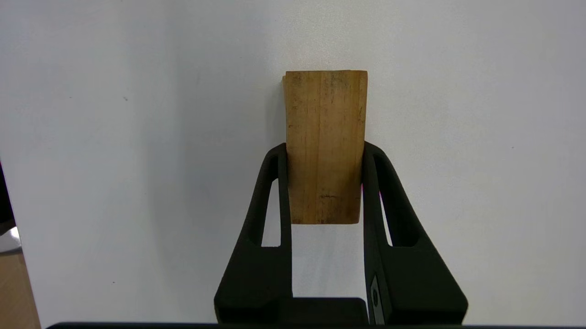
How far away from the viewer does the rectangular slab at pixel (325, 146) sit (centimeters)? Looking through the camera, the rectangular slab at pixel (325, 146) is about 11.3 centimeters away.
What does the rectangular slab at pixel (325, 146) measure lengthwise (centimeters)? Along its longest axis, the rectangular slab at pixel (325, 146) measures 6.0 centimeters.
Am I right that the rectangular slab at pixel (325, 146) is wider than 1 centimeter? yes
